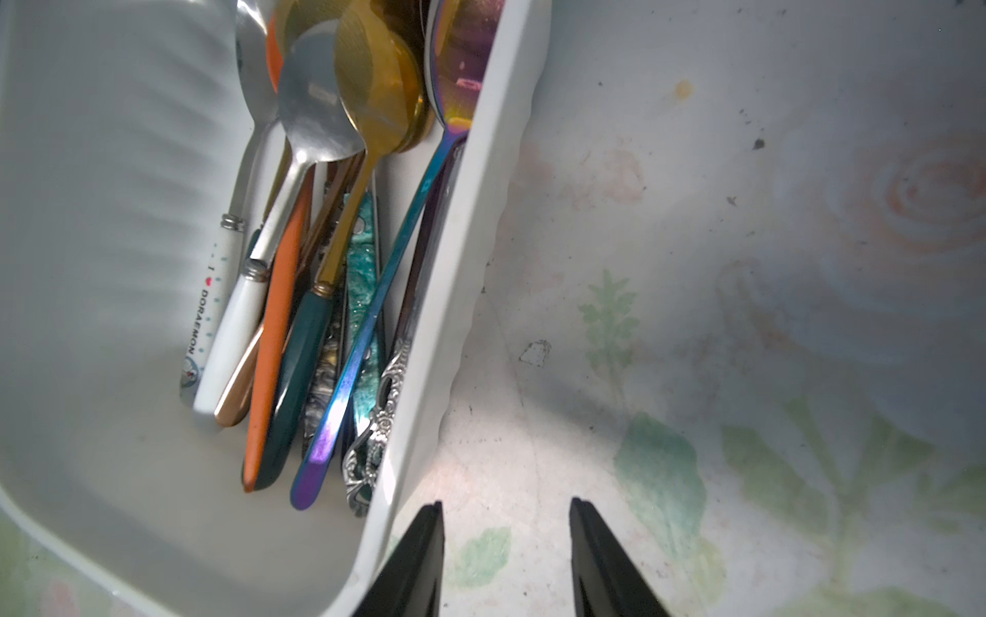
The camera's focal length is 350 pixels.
The gap between the jaw tips and the white storage box seen at x=125, y=121 is about 0.18 metres.
